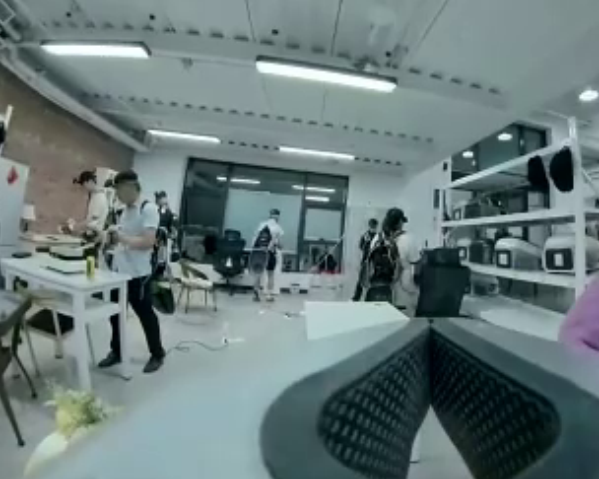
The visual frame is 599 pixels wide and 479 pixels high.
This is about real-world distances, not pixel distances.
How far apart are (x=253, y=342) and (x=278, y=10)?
3.179m

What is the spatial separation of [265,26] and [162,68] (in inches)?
68.64

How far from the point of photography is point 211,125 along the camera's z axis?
4.801 m

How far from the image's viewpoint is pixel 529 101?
2.122m

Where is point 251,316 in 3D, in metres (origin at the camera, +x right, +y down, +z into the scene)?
(-0.708, 1.091, 4.543)

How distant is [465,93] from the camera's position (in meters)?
2.575

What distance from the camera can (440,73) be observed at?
2484 millimetres

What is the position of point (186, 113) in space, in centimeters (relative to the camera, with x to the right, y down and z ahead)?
(-189.2, -188.0, 468.1)

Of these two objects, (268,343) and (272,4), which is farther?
(268,343)

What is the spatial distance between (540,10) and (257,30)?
242.9cm

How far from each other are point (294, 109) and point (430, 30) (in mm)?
2585

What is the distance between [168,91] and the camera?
4.112 meters

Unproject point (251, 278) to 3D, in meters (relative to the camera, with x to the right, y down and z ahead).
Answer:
(-0.958, 0.777, 6.302)

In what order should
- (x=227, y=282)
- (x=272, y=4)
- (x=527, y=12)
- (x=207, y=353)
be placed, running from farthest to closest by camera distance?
1. (x=227, y=282)
2. (x=207, y=353)
3. (x=272, y=4)
4. (x=527, y=12)

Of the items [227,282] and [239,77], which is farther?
[227,282]

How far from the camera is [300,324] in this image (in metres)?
4.009

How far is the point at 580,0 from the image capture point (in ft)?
3.167

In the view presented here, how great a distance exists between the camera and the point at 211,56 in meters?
2.603

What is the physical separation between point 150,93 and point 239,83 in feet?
5.225

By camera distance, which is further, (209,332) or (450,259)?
(209,332)

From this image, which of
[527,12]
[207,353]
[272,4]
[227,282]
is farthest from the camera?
[227,282]

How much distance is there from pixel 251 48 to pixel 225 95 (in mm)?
1572

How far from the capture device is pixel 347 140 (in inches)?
192.35
